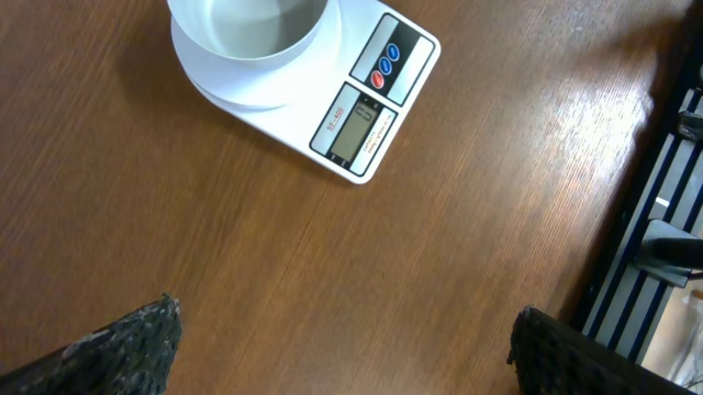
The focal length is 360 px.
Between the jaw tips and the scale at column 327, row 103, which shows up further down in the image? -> the jaw tips
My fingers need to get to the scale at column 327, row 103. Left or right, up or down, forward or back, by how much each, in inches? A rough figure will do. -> 1 left, 0 up, 10 forward
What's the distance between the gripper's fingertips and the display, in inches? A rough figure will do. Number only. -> 10
